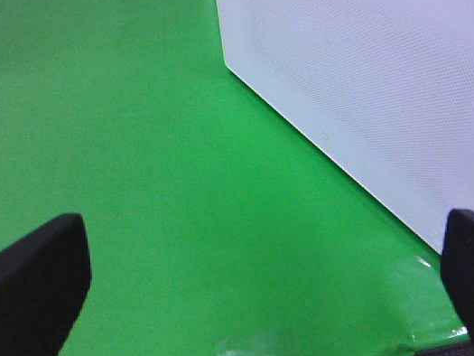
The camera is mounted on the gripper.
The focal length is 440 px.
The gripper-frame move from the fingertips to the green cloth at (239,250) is 2.1cm left, 16.8cm down and 22.8cm forward.
